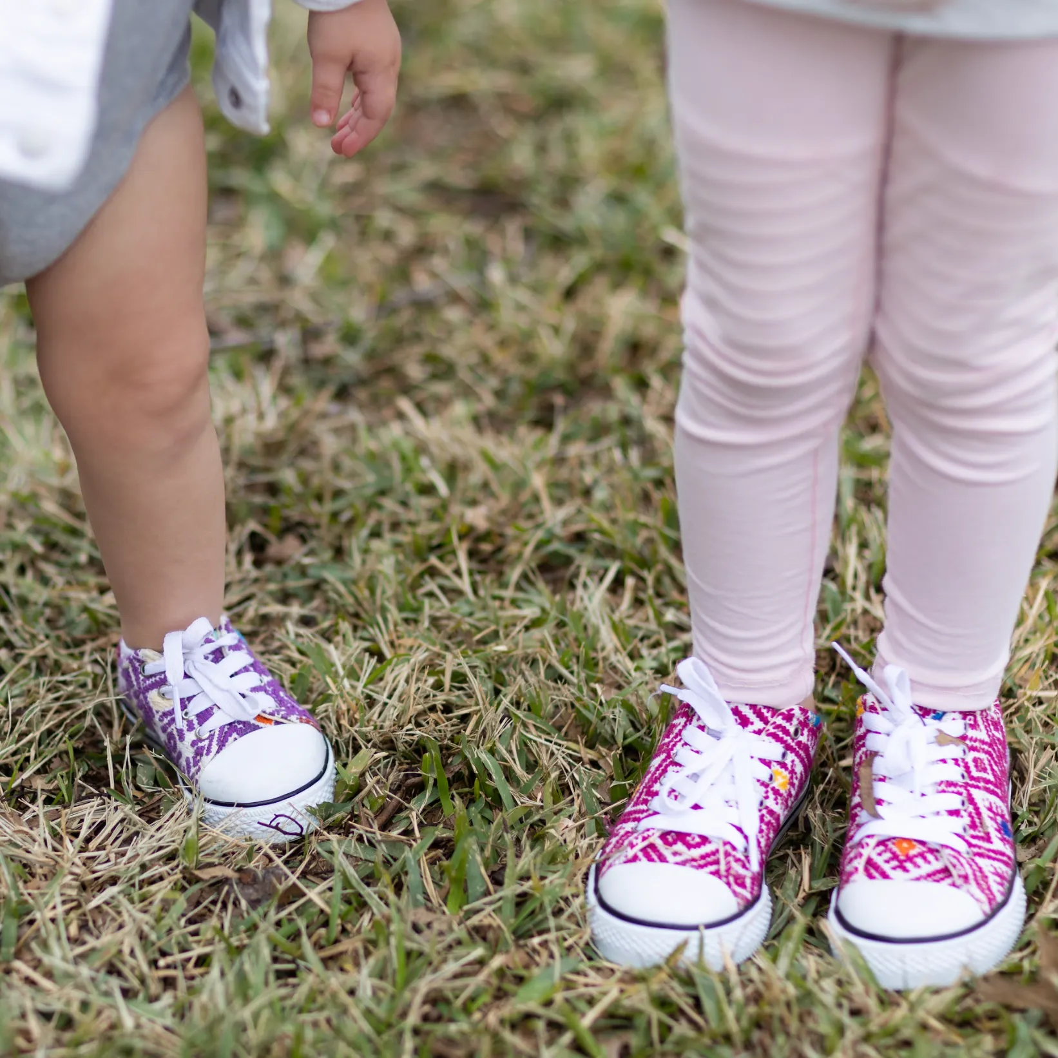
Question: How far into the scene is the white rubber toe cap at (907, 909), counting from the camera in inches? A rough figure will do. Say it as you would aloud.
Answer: Twenty-eight inches

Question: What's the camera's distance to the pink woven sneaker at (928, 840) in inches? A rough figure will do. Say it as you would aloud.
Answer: Twenty-eight inches

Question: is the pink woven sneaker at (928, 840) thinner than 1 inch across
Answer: No

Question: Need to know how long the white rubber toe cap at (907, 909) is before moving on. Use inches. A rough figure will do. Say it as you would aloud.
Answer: Two inches

